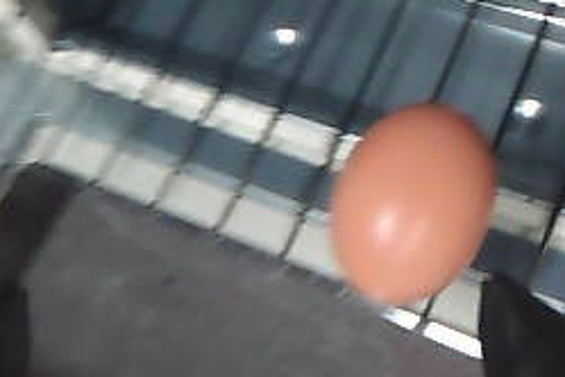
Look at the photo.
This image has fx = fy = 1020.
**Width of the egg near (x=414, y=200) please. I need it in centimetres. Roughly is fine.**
4 centimetres

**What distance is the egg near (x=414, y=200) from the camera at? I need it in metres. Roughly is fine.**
0.28 metres

